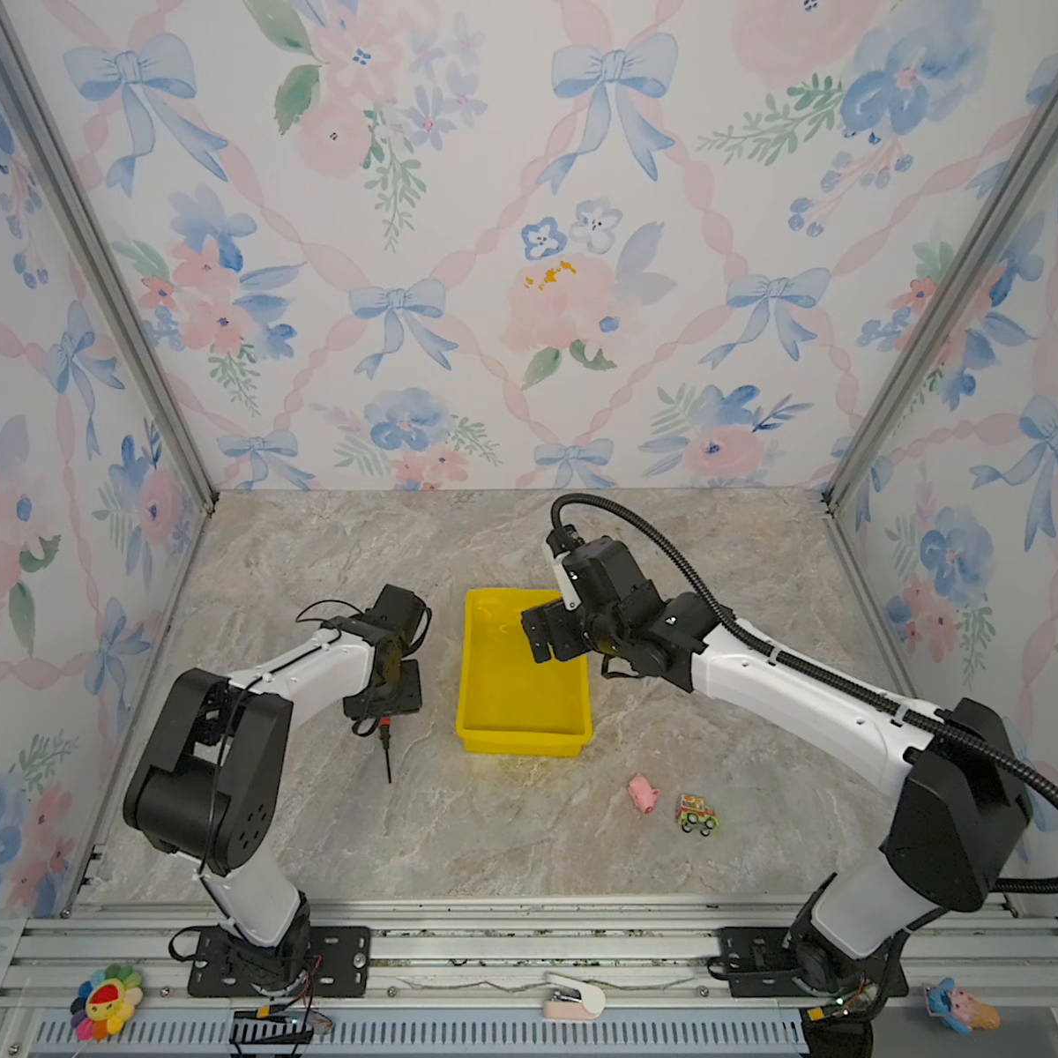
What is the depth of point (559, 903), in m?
0.82
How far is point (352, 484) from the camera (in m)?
1.25
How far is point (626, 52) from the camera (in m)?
0.75
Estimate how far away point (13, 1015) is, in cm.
72.7
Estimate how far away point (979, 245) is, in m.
0.87
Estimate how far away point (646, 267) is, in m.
0.93
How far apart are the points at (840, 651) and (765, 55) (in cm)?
79.9
